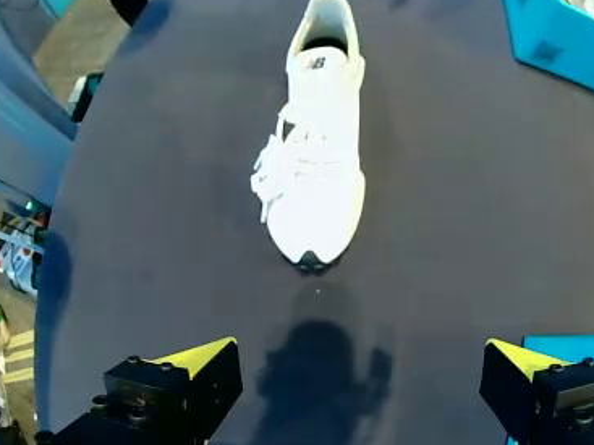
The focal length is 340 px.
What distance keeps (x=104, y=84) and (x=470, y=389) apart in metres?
0.66

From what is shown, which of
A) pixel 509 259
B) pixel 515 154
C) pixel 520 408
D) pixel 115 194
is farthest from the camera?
pixel 115 194

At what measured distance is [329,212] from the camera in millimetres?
310

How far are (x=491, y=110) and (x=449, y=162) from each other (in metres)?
0.11

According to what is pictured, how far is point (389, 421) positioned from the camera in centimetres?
31.2

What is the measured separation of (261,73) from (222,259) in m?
0.25

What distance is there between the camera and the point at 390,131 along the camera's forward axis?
38.9 cm

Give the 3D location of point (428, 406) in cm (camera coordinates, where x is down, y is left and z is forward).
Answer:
(20.2, -13.3, 31.1)

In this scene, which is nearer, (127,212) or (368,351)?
(368,351)

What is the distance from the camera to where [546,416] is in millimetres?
54

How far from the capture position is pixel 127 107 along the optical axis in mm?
436

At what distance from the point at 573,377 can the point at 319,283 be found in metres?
0.30

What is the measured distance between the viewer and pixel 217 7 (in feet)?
1.54

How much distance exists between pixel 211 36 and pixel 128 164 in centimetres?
22.3

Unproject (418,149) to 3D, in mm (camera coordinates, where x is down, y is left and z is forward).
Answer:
(-88, -142, 380)

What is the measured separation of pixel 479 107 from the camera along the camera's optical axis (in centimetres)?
38.8

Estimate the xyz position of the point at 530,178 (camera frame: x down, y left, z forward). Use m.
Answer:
(-0.057, -0.294, 0.359)

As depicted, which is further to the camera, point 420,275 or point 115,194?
point 115,194

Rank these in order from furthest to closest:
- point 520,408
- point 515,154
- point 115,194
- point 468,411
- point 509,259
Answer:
1. point 115,194
2. point 515,154
3. point 509,259
4. point 468,411
5. point 520,408

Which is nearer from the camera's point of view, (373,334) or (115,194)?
(373,334)

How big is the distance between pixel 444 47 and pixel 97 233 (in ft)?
1.77

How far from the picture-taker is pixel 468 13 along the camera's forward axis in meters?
0.43

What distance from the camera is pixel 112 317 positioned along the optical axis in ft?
1.20
